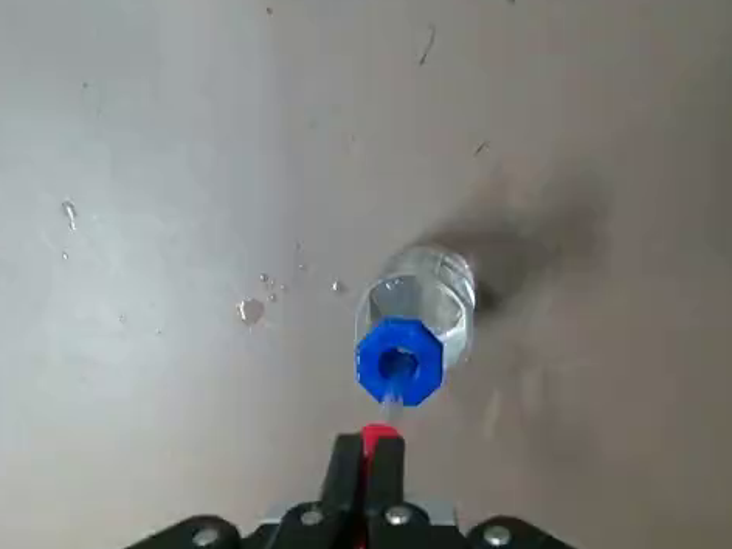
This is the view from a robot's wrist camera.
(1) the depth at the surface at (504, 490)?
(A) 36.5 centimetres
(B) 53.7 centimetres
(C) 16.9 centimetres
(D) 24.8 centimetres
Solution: A
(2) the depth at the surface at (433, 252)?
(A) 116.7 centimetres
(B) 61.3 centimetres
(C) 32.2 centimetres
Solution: C
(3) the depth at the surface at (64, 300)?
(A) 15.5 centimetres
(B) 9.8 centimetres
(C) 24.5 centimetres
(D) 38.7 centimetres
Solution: D
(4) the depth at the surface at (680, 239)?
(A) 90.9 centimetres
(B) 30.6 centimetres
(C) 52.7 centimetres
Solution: B
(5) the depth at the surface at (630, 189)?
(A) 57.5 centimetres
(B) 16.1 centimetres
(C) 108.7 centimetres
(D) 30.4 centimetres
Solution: D
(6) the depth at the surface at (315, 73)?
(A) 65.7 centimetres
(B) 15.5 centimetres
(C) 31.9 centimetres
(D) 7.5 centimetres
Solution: C
